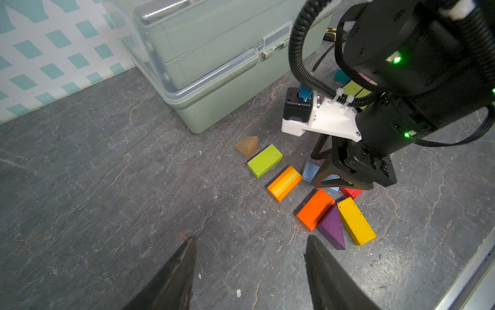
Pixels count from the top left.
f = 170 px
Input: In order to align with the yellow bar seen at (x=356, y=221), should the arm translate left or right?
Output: My answer: right.
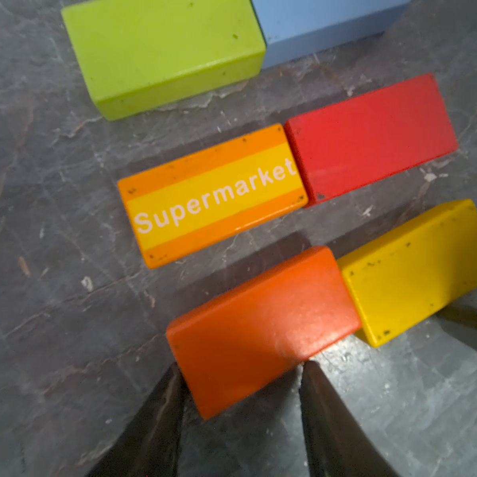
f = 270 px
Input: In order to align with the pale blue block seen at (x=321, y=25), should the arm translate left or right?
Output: My answer: right.
